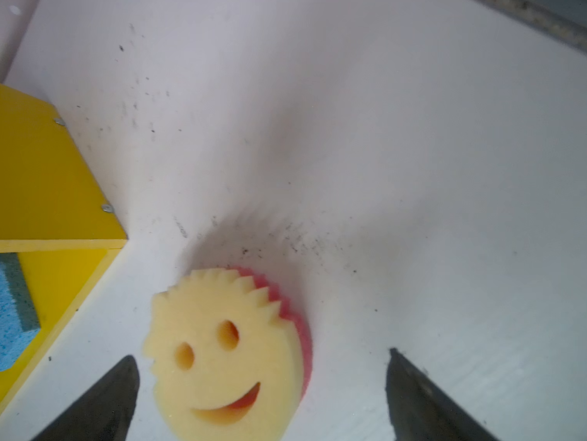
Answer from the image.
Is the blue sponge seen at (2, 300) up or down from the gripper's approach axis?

down

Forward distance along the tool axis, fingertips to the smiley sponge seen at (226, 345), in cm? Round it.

4

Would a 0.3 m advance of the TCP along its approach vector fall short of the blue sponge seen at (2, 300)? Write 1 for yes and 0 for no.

0

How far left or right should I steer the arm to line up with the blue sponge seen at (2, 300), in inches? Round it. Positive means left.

11

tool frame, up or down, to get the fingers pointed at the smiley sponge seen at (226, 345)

down

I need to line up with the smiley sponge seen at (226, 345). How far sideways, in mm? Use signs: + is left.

21

